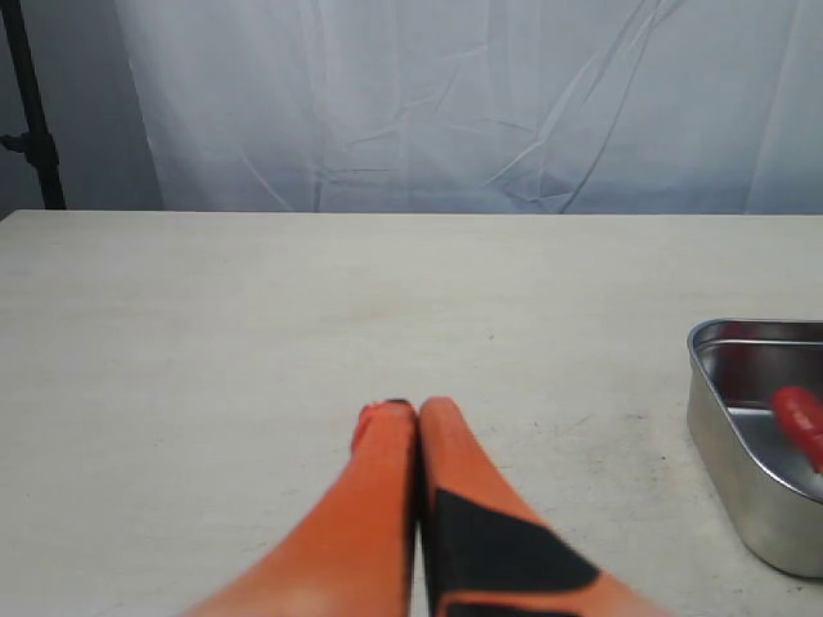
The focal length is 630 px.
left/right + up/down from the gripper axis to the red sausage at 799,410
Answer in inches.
It's 8.8 in right and 5.1 in down.
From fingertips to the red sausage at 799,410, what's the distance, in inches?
Estimated at 13.3 in.
